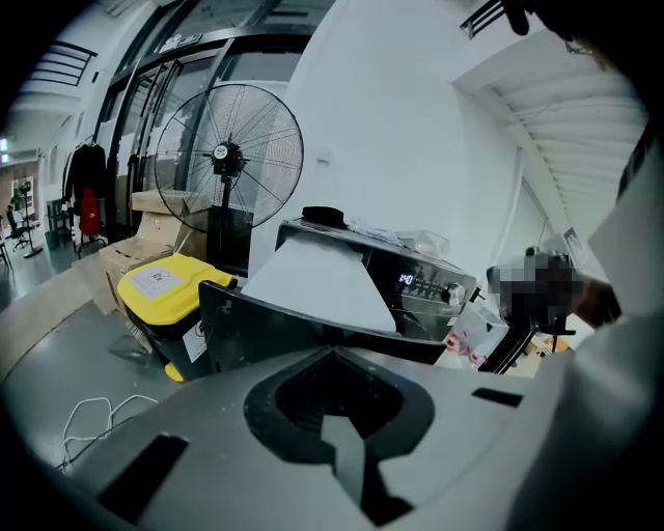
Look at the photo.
<question>Tell me the distance from the viewpoint to the spot at (x=446, y=165). Use mm. Answer in JSON.</question>
<answer>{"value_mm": 920}</answer>
<question>Measured from the camera, is the spot at (x=457, y=219) farther than the spot at (x=437, y=154)? Answer in JSON.</question>
<answer>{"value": true}</answer>
<question>Along the viewing direction, how far away is the spot at (x=322, y=146) in mm? Answer in JSON.</question>
<answer>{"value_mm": 867}</answer>
<question>Please report the distance between the lens and the spot at (x=332, y=184). Use mm. Answer in JSON.</question>
<answer>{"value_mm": 960}</answer>
<question>From the camera's point of view, is the spot at (x=343, y=210) more than 700 millimeters away? Answer in JSON.</question>
<answer>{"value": true}</answer>
<question>From the viewpoint of this shot, is the spot at (x=309, y=122) under 500 millimeters away? Answer in JSON.</question>
<answer>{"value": false}</answer>
